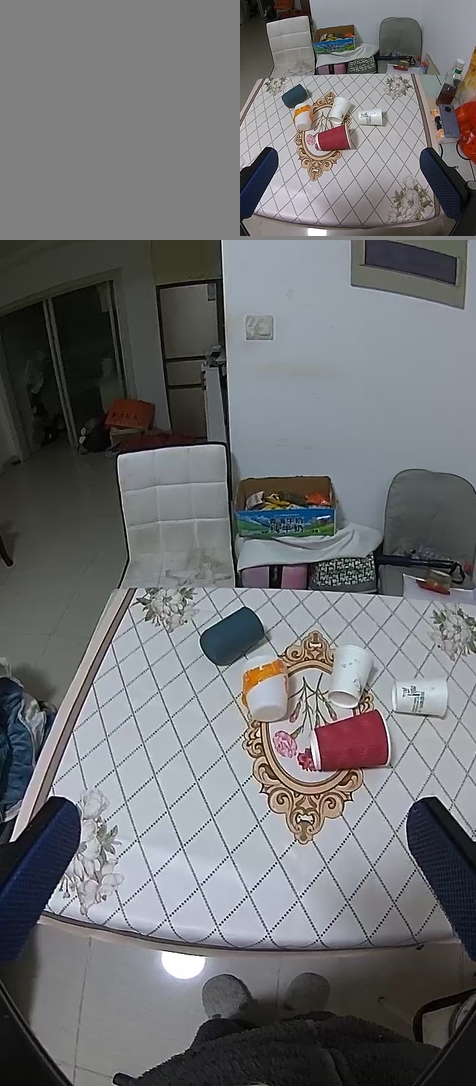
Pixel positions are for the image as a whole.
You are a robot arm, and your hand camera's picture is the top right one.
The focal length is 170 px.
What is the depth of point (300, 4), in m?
3.602
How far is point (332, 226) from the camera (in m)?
0.420
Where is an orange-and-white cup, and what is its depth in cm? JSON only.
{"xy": [303, 115], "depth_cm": 62.8}
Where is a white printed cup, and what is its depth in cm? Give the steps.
Pixel: (370, 117)
Endpoints: (358, 116), (382, 116)
Span in the image = 382 - 358 = 24 px
Physical span: about 8.8 cm
Depth = focal length * physical span / span in the image = 170 * 8.8 / 24 = 62.3 cm
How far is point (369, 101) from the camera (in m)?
0.749
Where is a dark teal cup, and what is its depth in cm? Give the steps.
Pixel: (294, 95)
Endpoints: (284, 104), (306, 89)
Span in the image = sqrt((306 - 284)^2 + (104 - 89)^2) = 27 px
Physical span: about 11.9 cm
Depth = focal length * physical span / span in the image = 170 * 11.9 / 27 = 74.9 cm
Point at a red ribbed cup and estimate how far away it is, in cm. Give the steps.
Pixel: (334, 138)
Endpoints: (330, 129), (336, 150)
Span in the image = sqrt((336 - 330)^2 + (150 - 129)^2) = 22 px
Physical span: about 7.6 cm
Depth = focal length * physical span / span in the image = 170 * 7.6 / 22 = 58.7 cm
